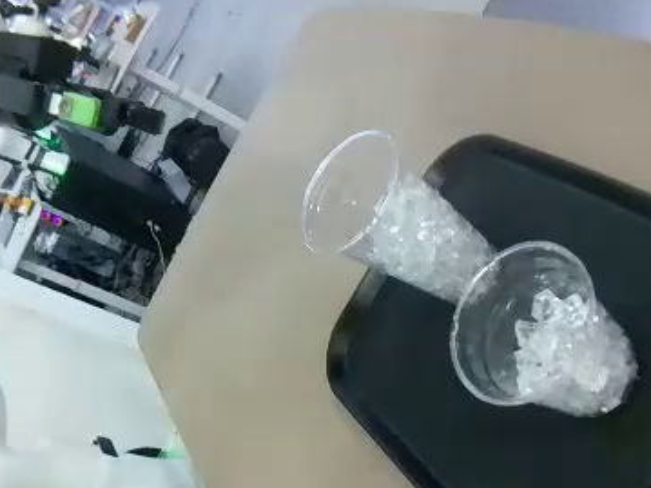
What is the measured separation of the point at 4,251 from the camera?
9.180 feet

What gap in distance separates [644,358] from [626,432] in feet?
0.16

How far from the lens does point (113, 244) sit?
319.5cm

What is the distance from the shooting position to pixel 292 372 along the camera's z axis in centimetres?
64.0

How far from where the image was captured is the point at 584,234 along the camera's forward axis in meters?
0.45

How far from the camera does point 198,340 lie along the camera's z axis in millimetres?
812

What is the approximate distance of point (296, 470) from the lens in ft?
1.90

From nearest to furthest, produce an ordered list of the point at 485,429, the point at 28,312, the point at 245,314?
the point at 485,429 → the point at 245,314 → the point at 28,312

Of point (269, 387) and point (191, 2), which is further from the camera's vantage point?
point (191, 2)

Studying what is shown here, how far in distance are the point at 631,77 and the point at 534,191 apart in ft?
0.41

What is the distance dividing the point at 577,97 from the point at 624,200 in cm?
12.2

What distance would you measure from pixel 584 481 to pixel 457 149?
12.21 inches

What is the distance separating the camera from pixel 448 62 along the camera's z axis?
0.65 meters

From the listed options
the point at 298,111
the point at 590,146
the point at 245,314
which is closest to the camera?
the point at 590,146

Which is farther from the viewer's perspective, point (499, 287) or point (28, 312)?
point (28, 312)

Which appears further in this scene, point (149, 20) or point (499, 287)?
point (149, 20)

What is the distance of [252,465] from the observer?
2.059 ft

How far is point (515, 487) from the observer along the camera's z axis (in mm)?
406

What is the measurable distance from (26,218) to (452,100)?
2.49m

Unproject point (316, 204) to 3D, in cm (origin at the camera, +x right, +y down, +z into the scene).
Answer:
(-0.6, -2.9, 46.3)

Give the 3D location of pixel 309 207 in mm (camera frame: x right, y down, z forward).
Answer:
(-11, -26, 460)

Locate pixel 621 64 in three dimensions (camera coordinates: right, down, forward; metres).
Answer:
(0.243, -0.150, 0.482)

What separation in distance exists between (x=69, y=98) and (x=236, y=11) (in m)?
3.81
